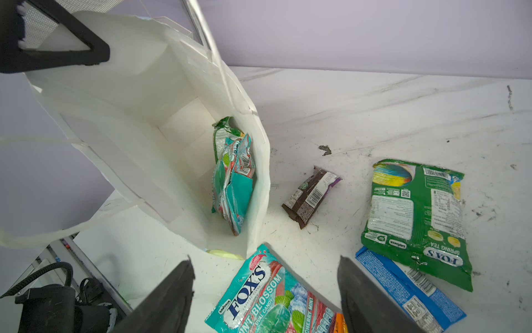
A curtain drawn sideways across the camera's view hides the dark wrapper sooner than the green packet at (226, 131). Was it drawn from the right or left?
Right

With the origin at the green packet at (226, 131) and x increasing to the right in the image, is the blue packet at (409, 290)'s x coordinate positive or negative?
Positive

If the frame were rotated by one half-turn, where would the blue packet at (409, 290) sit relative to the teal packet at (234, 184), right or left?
Left

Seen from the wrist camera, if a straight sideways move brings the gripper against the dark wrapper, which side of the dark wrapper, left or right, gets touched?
Left

